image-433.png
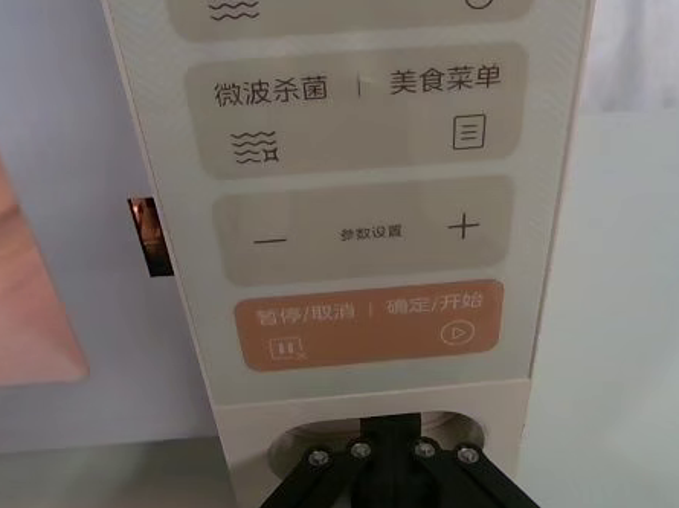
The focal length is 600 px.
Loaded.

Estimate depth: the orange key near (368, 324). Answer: 13 cm
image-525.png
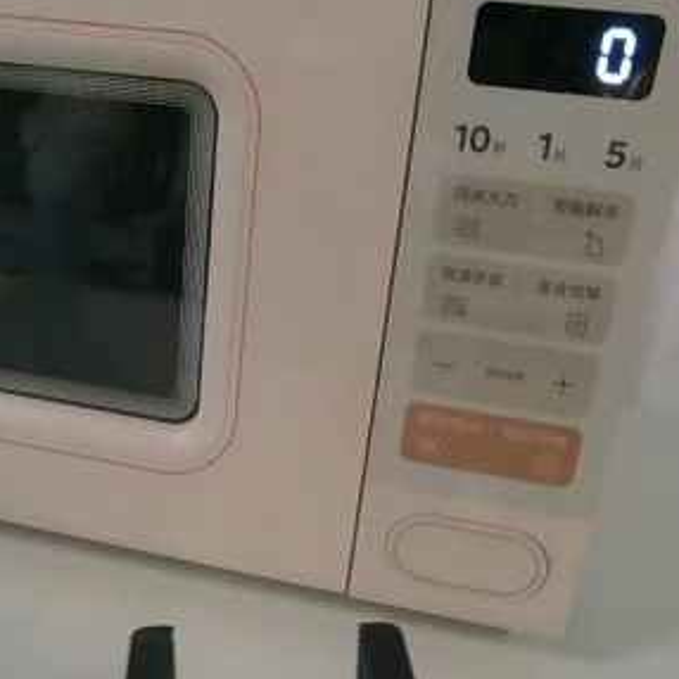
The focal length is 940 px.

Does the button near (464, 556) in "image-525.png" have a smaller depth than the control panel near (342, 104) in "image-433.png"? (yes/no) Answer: no
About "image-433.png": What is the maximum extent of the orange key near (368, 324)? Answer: 6 cm
